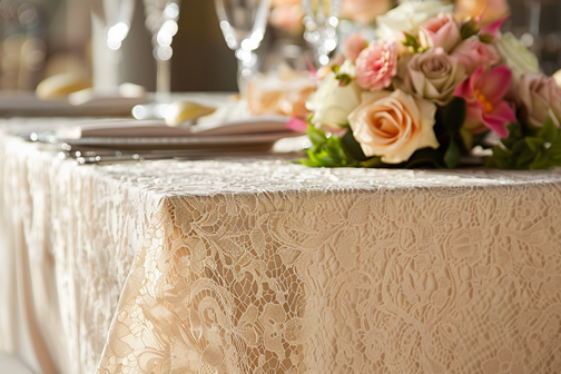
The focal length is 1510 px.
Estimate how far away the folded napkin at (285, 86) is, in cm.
182.0
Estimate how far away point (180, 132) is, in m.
1.568
